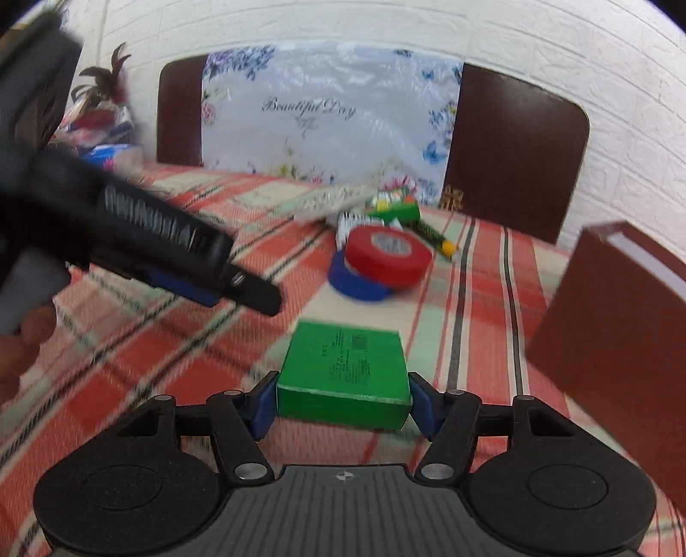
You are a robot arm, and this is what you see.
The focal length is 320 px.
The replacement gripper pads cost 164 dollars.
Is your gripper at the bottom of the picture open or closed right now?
Its jaws are open, with one on each side of an object.
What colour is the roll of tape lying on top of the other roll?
The top roll of tape is red.
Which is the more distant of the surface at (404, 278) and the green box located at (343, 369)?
The surface at (404, 278).
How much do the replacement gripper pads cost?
They cost 164 dollars.
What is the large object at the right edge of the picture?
It is a brown box.
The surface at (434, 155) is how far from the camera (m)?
0.447 metres.
